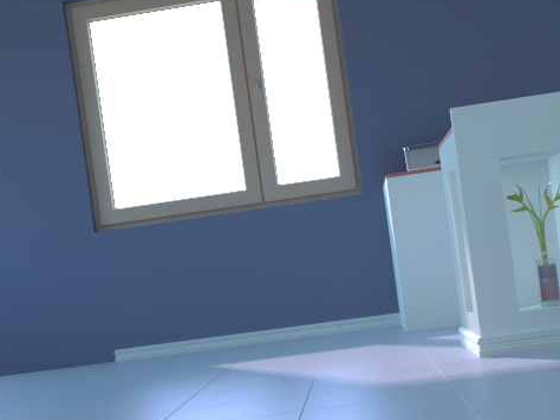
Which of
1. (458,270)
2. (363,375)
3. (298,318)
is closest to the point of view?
(363,375)

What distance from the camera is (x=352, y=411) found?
2.50 metres

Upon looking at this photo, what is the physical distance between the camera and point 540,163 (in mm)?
3723

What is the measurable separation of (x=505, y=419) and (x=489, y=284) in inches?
51.3

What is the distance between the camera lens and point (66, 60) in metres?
5.76

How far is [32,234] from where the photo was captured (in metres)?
5.72

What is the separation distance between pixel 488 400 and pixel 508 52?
138 inches

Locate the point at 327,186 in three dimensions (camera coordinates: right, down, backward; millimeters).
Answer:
(255, -123, -5661)

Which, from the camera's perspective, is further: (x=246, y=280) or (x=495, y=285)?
(x=246, y=280)

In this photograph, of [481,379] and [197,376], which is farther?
[197,376]

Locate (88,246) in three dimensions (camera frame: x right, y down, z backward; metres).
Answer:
(-1.05, 0.20, -5.70)

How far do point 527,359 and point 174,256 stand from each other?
2.86 metres

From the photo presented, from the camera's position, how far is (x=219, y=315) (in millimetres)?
5626

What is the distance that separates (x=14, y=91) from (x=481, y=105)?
3180mm

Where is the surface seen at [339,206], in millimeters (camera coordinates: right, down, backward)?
(316, -16, -5608)

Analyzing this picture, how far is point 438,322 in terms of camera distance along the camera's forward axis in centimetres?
495

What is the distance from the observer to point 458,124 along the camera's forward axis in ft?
11.1

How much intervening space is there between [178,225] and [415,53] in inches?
60.7

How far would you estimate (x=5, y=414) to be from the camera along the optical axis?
11.6 ft

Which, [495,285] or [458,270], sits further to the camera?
[458,270]

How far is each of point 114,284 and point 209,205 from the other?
0.68 metres

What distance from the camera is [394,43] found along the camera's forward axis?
5632mm

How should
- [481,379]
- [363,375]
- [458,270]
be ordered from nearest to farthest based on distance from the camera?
[481,379] → [363,375] → [458,270]
